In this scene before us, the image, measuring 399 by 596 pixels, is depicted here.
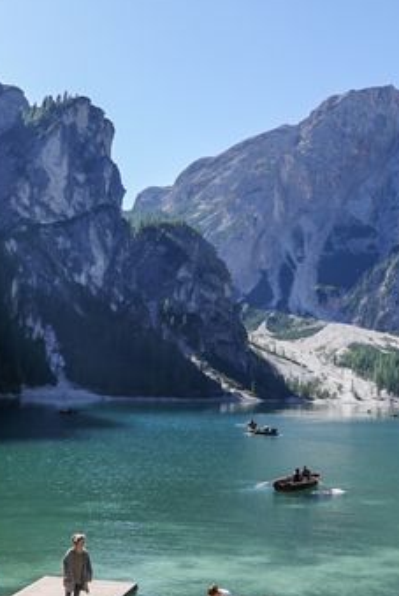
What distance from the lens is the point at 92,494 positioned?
2967 inches

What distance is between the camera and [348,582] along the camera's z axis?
45874mm

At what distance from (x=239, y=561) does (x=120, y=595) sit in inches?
509

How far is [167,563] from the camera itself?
50006 mm

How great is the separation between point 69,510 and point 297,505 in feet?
62.9

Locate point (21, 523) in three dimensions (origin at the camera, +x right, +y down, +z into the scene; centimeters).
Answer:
(-1190, 1523, 6108)

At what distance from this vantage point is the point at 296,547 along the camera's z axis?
55.5 m

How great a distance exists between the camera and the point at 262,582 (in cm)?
4579

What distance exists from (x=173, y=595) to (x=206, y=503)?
3055cm

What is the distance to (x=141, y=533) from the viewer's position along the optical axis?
193ft

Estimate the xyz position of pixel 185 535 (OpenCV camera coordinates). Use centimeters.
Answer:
(-86, 1554, 5849)

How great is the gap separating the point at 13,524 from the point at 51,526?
2.64m

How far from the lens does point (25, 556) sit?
50367mm

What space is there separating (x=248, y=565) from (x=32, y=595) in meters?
15.2

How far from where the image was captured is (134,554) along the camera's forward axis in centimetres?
5229

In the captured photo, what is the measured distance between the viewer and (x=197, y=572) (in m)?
47.9

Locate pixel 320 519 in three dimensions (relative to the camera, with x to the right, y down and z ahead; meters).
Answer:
(9.19, 16.78, 66.98)

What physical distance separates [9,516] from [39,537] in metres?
8.29
